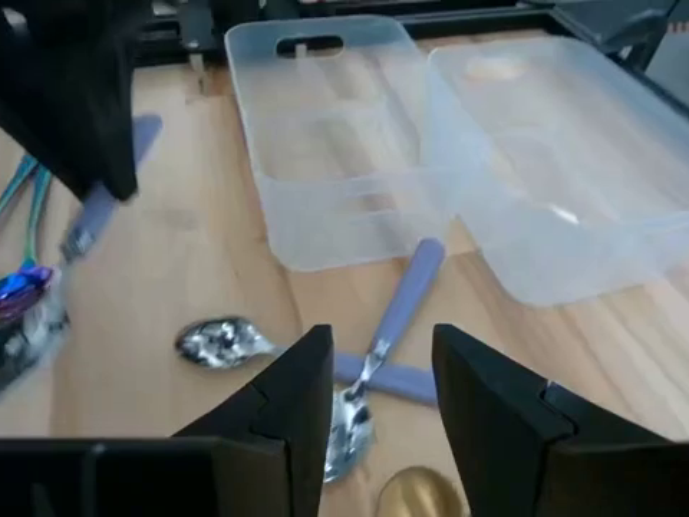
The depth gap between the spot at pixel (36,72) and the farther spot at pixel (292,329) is 13.0 cm.
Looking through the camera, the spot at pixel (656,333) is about 29.7 cm away.
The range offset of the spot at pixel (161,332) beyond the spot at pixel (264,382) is 20.3 cm.
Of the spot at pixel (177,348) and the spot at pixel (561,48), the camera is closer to the spot at pixel (177,348).
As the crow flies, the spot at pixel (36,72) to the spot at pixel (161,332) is 16.3 cm.
